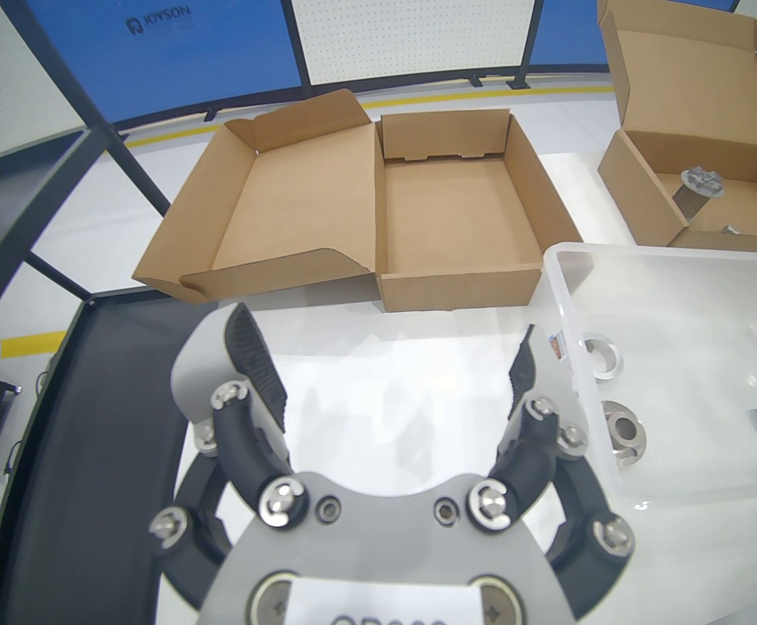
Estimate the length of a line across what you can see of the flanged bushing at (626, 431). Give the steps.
True size: about 5.1 cm
Edge pixels: (619, 404), (634, 462)
Apparent size = sqrt((634 - 619)^2 + (462 - 404)^2) = 60 px
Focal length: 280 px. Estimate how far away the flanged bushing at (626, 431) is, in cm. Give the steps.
Distance from the camera = focal length * true size / apparent size = 280 * 5.1 / 60 = 23.8 cm
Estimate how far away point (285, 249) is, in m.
0.332
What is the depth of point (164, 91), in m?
1.361
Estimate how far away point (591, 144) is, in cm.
114.2
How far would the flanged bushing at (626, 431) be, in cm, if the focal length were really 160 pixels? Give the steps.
Distance from the camera = focal length * true size / apparent size = 160 * 5.1 / 60 = 13.6 cm
